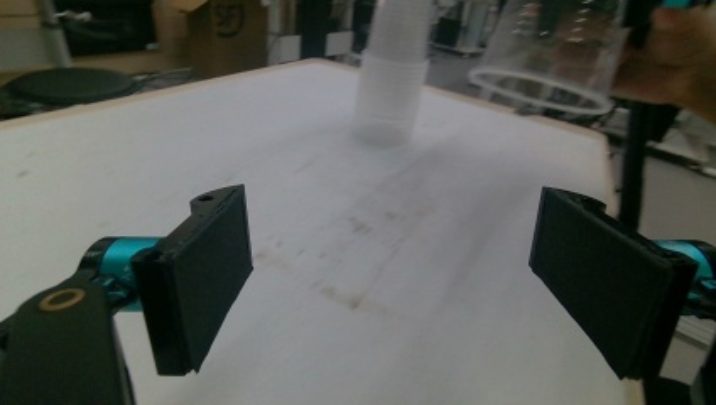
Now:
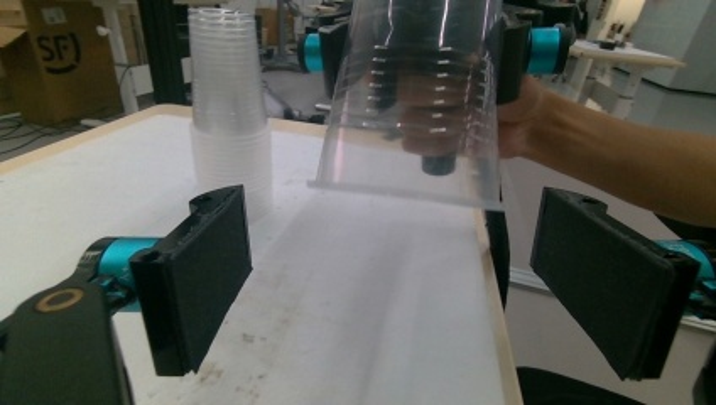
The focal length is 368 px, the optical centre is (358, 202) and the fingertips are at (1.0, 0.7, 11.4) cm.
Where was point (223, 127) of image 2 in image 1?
[391, 55]
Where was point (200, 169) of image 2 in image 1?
[360, 94]
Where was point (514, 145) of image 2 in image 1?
[671, 90]
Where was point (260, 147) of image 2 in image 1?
[417, 79]
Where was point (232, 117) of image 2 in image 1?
[399, 46]
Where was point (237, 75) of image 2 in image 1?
[410, 9]
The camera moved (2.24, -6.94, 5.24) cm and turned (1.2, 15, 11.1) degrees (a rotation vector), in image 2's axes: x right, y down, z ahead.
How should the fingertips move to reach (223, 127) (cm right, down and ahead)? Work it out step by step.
Match in image 1: (391, 55)
Lens distortion: small
With the camera's turn undone = (391, 55) rotated by (-1.2, -15, -11.1) degrees = (266, 67)
Parallax in y = 67 - 127 = -60 px
Pixels from centre = 67 - 202 = -135 px
Depth = (focal length × move down - pixels from centre × move ahead) / parallax = (368 × (-6.94) - (-135) × 5.24) / (-60) = (-2553.92 - (-707.4)) / (-60) = -1846.52 / (-60) = 30.8 cm
Right of the camera = (x - centre x) × depth / focal length = (223 - 358) × 30.8 / 368 = -11.3 cm
Down from the camera = (y - centre y) × depth / focal length = (127 - 202) × 30.8 / 368 = -6.3 cm
From the fingertips = (right, down, depth) - fingertips = (-11.3, -6.3, 30.8) - (1.0, 0.7, 11.4) = (-12.3, -7.0, 19.4) cm
Would the fingertips close on that exact spot? no
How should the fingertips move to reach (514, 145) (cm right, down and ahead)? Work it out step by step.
Match in image 1: (671, 90)
Lens distortion: small
With the camera's turn undone = (671, 90) rotated by (-1.2, -15, -11.1) degrees = (511, 74)
Parallax in y = 74 - 145 = -71 px
Pixels from centre = 74 - 202 = -128 px
Depth = (focal length × move down - pixels from centre × move ahead) / parallax = (368 × (-6.94) - (-128) × 5.24) / (-71) = (-2553.92 - (-670.72)) / (-71) = -1883.2 / (-71) = 26.5 cm
Right of the camera = (x - centre x) × depth / focal length = (514 - 358) × 26.5 / 368 = 11.2 cm
Down from the camera = (y - centre y) × depth / focal length = (145 - 202) × 26.5 / 368 = -4.1 cm
From the fingertips = (right, down, depth) - fingertips = (11.2, -4.1, 26.5) - (1.0, 0.7, 11.4) = (10.2, -4.8, 15.1) cm
Would the fingertips close on that exact spot? no
